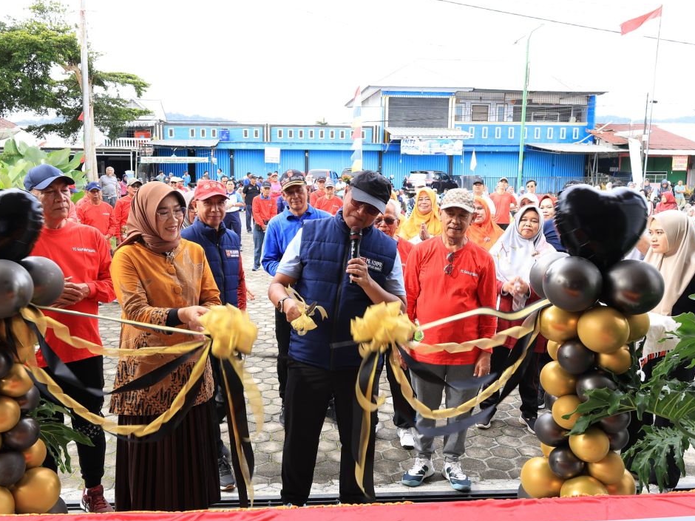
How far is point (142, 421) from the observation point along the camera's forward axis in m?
2.50

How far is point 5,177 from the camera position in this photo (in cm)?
690

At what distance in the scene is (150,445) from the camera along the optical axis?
2.51 m

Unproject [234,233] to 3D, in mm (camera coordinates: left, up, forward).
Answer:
(895, 215, 4296)

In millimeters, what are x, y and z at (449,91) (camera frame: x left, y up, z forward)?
(-5987, 10035, 33113)

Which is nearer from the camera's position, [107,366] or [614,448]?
[614,448]

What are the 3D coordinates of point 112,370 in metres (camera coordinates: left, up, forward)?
(2.40, -1.13, 5.51)

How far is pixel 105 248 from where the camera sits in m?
3.18

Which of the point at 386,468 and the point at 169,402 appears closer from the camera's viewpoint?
the point at 169,402

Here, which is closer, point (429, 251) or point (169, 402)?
point (169, 402)

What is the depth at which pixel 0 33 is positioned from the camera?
68.2 ft

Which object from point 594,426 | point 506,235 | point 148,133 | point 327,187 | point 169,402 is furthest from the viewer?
point 148,133

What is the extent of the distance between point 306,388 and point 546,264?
51.1 inches

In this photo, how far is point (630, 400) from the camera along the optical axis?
1954 mm

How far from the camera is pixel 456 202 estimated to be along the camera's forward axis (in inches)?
138

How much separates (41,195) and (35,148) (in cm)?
736

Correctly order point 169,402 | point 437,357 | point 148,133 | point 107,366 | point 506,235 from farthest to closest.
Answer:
point 148,133, point 107,366, point 506,235, point 437,357, point 169,402

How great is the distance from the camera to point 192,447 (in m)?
2.59

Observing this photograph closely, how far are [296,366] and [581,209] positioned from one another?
1.52 m

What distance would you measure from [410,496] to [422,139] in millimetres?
29171

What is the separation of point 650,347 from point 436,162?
99.1ft

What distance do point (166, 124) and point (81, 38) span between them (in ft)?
51.4

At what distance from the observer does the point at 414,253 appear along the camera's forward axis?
3841 mm
